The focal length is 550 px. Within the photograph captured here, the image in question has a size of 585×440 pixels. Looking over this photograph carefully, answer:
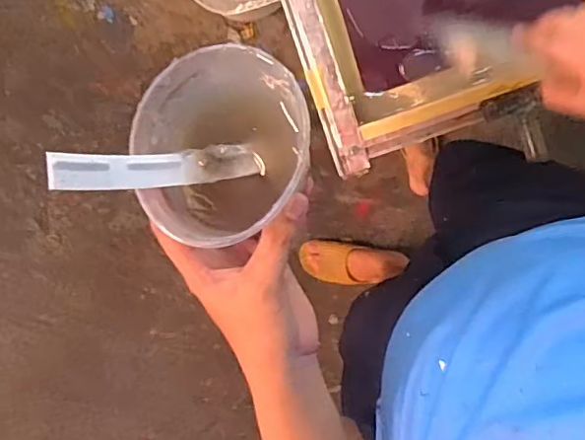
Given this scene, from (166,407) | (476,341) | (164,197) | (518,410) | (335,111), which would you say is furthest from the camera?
(166,407)

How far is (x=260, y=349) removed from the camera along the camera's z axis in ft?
1.179

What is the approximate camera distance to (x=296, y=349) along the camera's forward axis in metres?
0.371

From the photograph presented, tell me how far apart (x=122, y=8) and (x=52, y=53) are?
0.198m

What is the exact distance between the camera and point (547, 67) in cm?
48.9

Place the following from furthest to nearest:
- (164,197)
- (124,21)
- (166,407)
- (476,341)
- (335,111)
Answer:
(166,407) → (124,21) → (335,111) → (164,197) → (476,341)

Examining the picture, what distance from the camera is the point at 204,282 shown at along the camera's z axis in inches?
14.42

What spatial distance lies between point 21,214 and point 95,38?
45.4 cm

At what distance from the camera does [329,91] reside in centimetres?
64.7

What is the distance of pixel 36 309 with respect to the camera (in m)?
1.372

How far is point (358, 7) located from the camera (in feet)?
2.128

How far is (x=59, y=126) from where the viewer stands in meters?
1.304

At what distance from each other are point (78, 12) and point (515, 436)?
1.297 meters

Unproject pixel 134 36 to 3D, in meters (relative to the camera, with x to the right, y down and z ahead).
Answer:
(-0.366, -0.423, 1.278)

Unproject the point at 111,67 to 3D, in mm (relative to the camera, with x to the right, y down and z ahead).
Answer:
(-424, -357, 1296)

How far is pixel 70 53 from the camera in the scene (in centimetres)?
128.6

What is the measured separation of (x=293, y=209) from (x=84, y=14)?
1.132 metres

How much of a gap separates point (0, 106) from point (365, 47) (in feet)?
3.291

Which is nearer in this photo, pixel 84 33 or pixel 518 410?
pixel 518 410

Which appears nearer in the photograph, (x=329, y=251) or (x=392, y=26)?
(x=392, y=26)

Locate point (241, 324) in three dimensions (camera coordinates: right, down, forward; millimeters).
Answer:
(-33, 68, 360)

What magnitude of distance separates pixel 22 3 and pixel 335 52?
0.973 m

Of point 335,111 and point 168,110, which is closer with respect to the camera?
point 168,110
